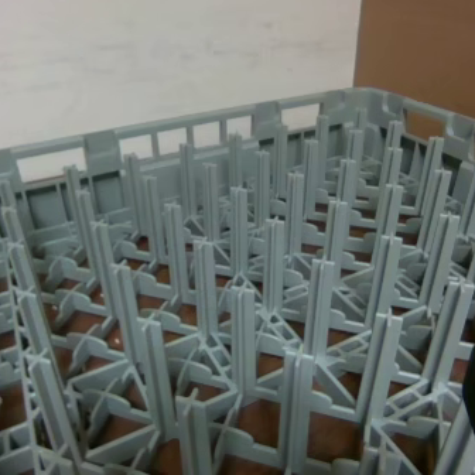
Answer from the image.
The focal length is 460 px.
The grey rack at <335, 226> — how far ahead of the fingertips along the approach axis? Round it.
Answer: 24 cm
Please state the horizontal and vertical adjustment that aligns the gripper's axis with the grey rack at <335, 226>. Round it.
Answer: 8 cm right / 8 cm down
